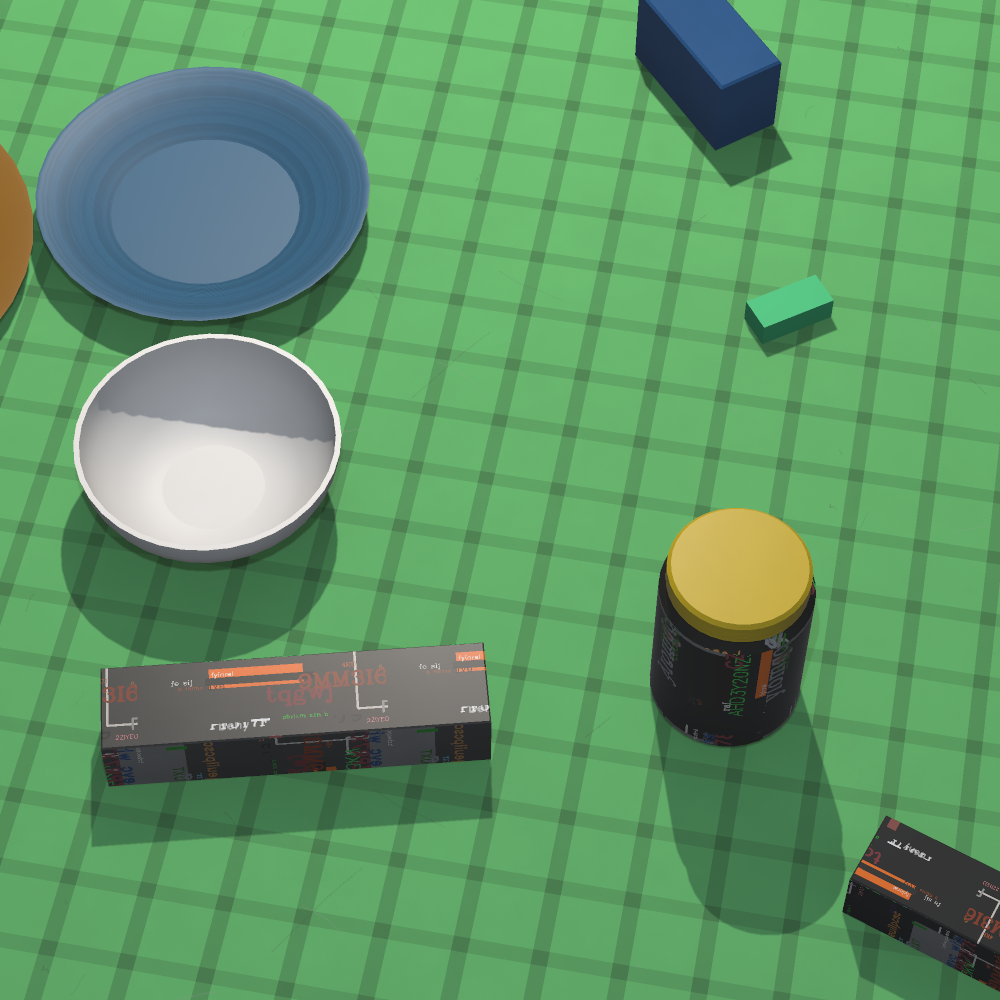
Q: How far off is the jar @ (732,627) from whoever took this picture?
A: 1.42 meters
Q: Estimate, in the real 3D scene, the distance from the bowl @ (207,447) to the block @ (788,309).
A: 0.34 meters
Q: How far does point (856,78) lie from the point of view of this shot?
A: 1.78 meters
